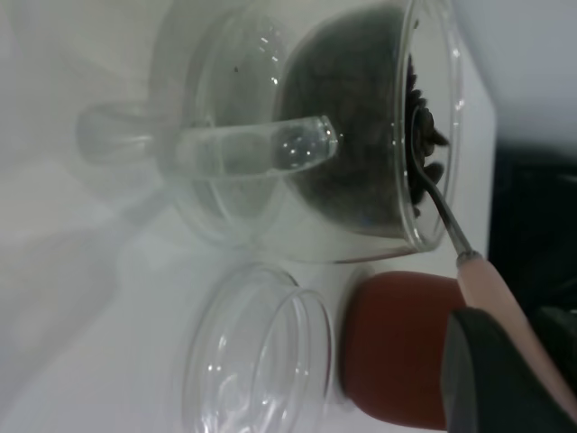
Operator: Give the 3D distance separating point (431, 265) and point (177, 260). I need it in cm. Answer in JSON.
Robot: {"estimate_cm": 38.2}
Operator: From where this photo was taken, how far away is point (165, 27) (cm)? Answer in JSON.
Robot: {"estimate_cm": 18.7}
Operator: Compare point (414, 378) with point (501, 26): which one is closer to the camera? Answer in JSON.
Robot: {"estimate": "point (414, 378)"}
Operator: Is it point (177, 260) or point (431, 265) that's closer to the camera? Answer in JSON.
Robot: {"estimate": "point (177, 260)"}
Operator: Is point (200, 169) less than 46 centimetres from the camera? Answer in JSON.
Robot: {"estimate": true}
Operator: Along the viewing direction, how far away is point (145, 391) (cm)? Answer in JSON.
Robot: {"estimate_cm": 18.7}
